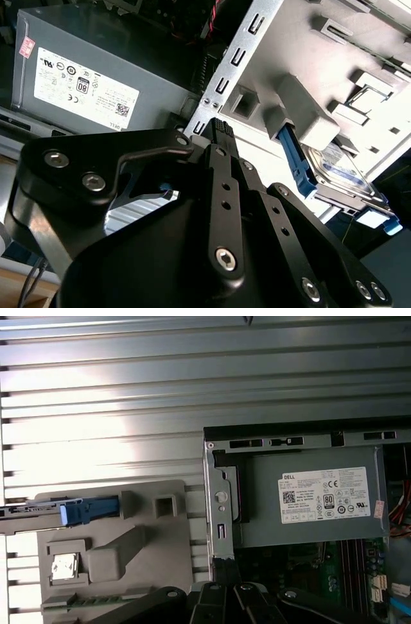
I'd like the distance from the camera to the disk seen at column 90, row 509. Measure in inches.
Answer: 10 inches.
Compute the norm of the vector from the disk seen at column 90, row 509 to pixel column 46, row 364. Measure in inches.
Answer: 11 inches.
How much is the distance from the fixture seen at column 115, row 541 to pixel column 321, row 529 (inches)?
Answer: 8 inches.
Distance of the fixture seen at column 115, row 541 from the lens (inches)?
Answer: 10 inches.
